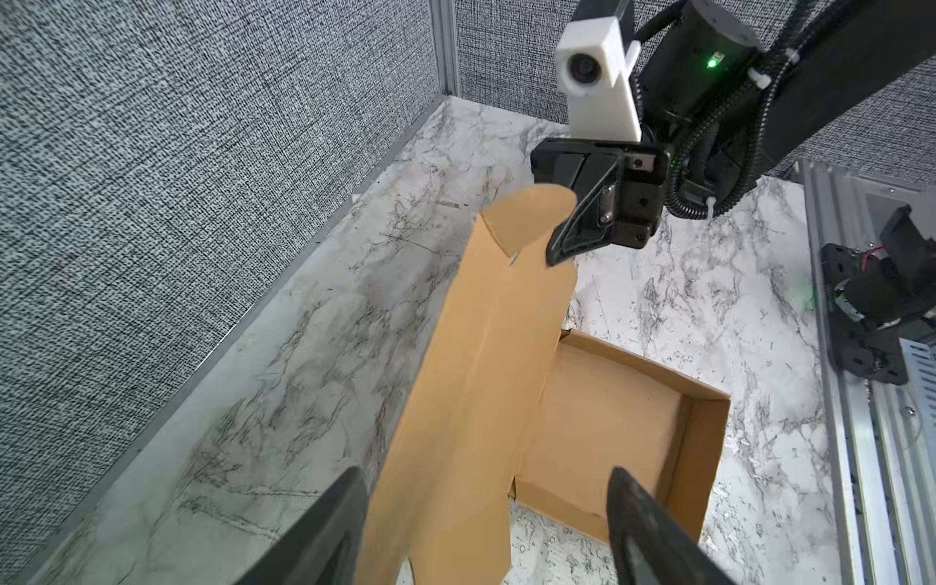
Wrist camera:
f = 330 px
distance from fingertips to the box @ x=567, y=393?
29.0cm
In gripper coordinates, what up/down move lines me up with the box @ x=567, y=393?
down: 16.5cm
